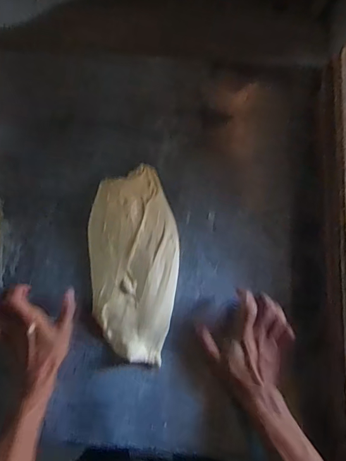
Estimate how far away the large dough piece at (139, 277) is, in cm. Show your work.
Edges: (136, 167), (135, 363)
Real size ≈ 29.4 cm
Apparent size = √((136 − 135)² + (363 − 167)²) = 196 px
Focal length ≈ 420 px
Distance = focal length × real size / apparent size = 420 × 29.4 / 196 = 63.0 cm
